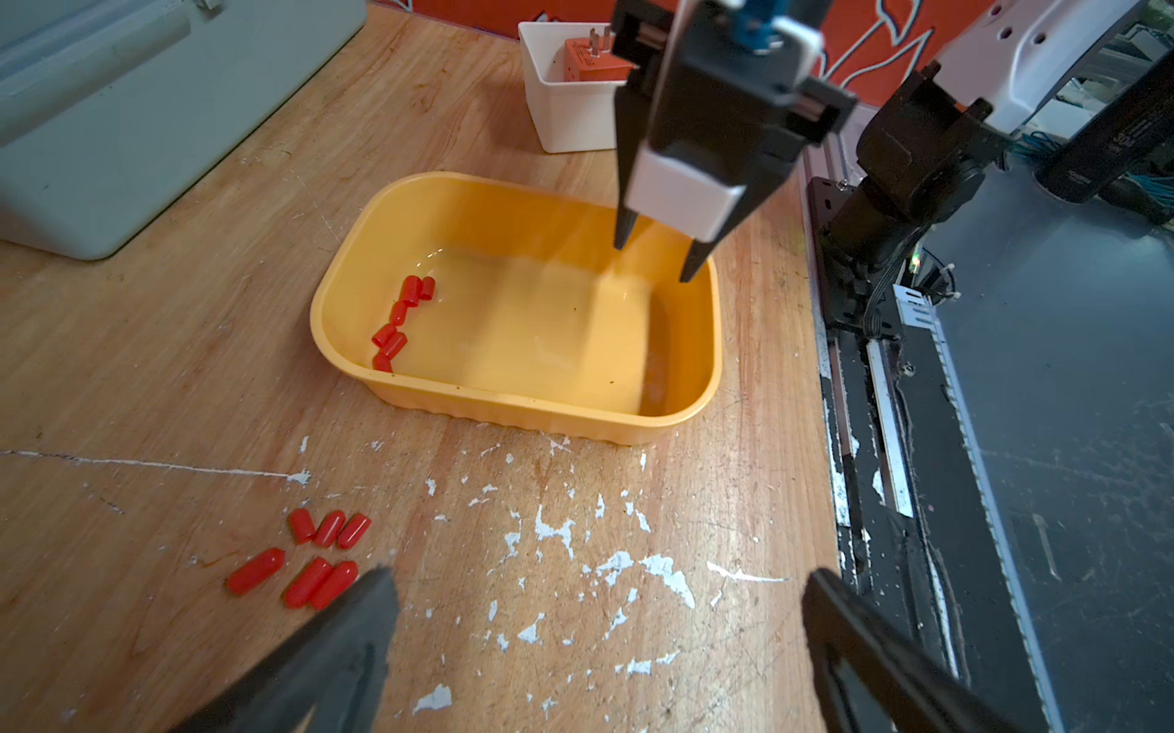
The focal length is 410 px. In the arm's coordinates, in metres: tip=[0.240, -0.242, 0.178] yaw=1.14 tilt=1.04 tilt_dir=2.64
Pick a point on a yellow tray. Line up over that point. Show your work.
Yellow tray: at (564, 337)
Where the gripper would land: (558, 616)
Gap right in the image ≈ -0.003 m
Gap up in the image ≈ 0.177 m
Image right, in the arm's axes = (cos(yaw), sin(yaw)) = (cos(1.14), sin(1.14)) = (0.418, 0.909)
Image up, in the arm's axes = (-sin(yaw), cos(yaw)) = (-0.909, 0.418)
Move = gap right × image right + gap up × image up = -0.003 × (0.418, 0.909) + 0.177 × (-0.909, 0.418) = (-0.162, 0.071) m
Target = tip + move = (0.240, -0.242) + (-0.162, 0.071) = (0.078, -0.171) m
Length of the move = √((-0.162)² + 0.071²) = 0.177 m
Lined up to begin with (within 0.02 m)? 0.177 ≥ 0.02, so no
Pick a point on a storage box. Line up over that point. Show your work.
Storage box: at (572, 110)
Where the gripper would land: (558, 616)
Gap right in the image ≈ -0.007 m (measured parallel to the ground, though from here the point appears right of the landing spot)
Gap up in the image ≈ 0.395 m
Image right, in the arm's axes = (cos(yaw), sin(yaw)) = (cos(1.14), sin(1.14)) = (0.418, 0.909)
Image up, in the arm's axes = (-sin(yaw), cos(yaw)) = (-0.909, 0.418)
Move = gap right × image right + gap up × image up = -0.007 × (0.418, 0.909) + 0.395 × (-0.909, 0.418) = (-0.362, 0.159) m
Target = tip + move = (0.240, -0.242) + (-0.362, 0.159) = (-0.122, -0.083) m
Length of the move = √((-0.362)² + 0.159²) = 0.395 m
Lined up to begin with (within 0.02 m)? 0.395 ≥ 0.02, so no
